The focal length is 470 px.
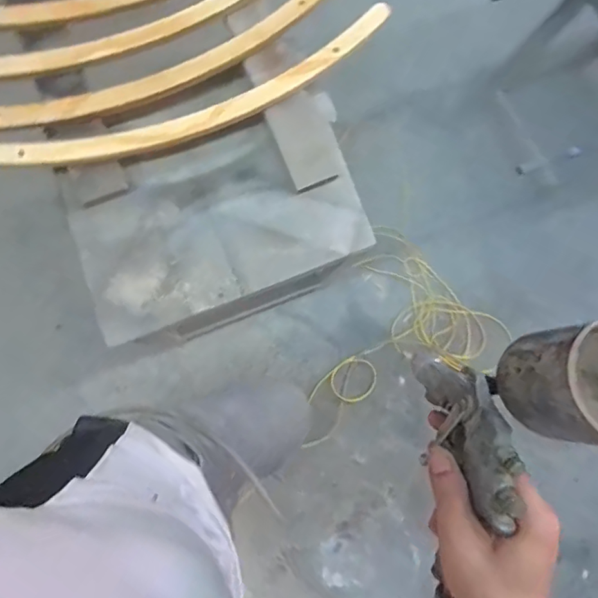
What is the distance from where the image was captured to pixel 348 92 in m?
1.749

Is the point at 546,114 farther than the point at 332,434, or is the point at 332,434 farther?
the point at 546,114

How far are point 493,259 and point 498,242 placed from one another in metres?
0.066

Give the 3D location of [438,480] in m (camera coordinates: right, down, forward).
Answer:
(0.096, 0.125, 0.364)

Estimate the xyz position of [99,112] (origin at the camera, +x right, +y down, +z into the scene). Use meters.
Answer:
(-0.387, -0.362, 0.844)

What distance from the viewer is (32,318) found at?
1376 mm

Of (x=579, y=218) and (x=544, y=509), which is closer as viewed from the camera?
(x=544, y=509)

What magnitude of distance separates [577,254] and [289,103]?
4.250 ft

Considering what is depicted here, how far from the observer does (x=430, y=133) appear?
1.731 m

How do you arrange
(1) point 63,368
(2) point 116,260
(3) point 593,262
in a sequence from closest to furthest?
(2) point 116,260
(1) point 63,368
(3) point 593,262

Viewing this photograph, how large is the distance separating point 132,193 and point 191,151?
14.3 cm

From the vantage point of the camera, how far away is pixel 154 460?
0.491 meters

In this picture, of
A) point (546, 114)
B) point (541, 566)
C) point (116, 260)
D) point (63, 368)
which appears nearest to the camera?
point (541, 566)

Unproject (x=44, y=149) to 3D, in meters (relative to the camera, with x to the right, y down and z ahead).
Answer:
(-0.472, -0.277, 0.808)

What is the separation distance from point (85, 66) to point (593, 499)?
1730 millimetres

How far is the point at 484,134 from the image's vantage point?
1659mm

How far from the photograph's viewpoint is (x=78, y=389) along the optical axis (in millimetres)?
1398

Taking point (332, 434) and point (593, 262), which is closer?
point (332, 434)

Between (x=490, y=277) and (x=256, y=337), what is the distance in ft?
2.896

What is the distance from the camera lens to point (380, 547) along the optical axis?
142.1cm

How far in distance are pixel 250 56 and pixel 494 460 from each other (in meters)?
0.840

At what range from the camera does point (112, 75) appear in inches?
35.40

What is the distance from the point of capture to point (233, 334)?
1.494 m
